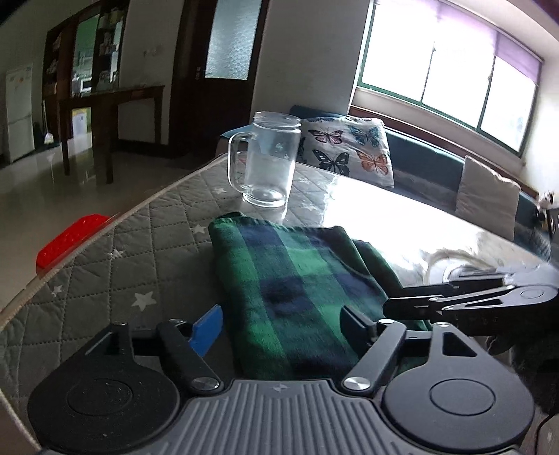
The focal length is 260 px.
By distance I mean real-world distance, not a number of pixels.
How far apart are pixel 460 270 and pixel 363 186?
0.301 meters

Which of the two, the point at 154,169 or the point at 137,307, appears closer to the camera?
the point at 137,307

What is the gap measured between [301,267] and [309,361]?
3.87 inches

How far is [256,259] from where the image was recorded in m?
0.232

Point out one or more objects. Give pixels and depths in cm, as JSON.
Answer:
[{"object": "mug", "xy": [267, 159], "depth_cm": 37.5}, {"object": "folded cloth", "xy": [297, 291], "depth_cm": 21.9}, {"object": "worktop", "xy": [115, 273], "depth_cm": 24.1}]

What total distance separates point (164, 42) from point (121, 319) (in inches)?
105.70

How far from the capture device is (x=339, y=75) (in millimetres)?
1614

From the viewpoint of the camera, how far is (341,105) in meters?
1.738

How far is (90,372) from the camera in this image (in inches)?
2.03

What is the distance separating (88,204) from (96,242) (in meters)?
1.860

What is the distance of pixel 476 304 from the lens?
12.7cm

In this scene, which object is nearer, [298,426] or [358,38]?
[298,426]

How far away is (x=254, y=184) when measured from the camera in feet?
1.305

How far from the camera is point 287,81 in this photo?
173.0 centimetres

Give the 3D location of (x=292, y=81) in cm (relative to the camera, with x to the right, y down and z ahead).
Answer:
(8.4, -127.3, 172.1)

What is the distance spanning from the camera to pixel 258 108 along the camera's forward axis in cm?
190.2

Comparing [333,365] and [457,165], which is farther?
[457,165]

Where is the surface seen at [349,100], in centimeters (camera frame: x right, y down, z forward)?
(51.5, -110.3, 170.6)
